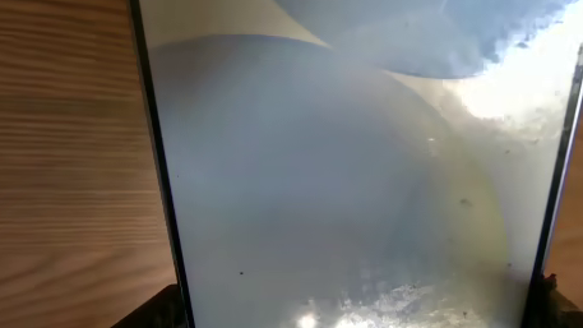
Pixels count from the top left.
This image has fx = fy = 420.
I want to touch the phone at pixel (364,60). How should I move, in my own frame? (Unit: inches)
Right: 0.2 inches, up: 2.2 inches, forward: 0.0 inches.
